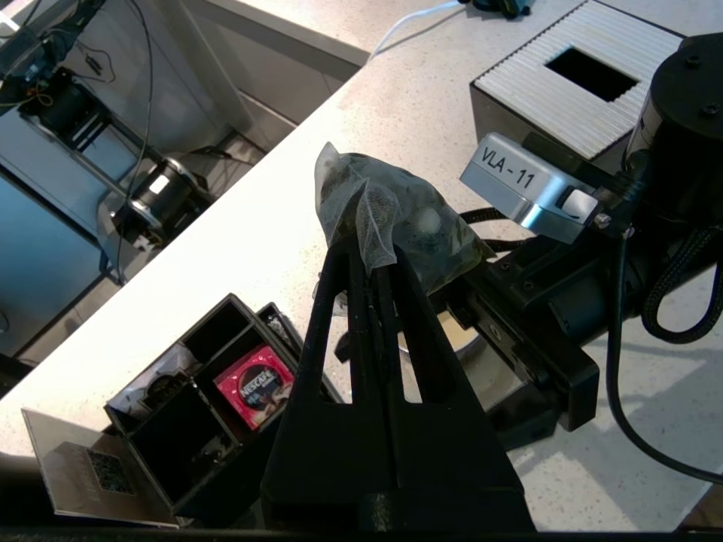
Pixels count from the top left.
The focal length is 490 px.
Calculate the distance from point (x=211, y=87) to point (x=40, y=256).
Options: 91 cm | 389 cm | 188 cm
91 cm
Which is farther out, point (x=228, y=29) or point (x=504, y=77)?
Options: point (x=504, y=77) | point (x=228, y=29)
point (x=228, y=29)
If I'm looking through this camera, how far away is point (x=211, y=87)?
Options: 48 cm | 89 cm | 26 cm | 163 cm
163 cm
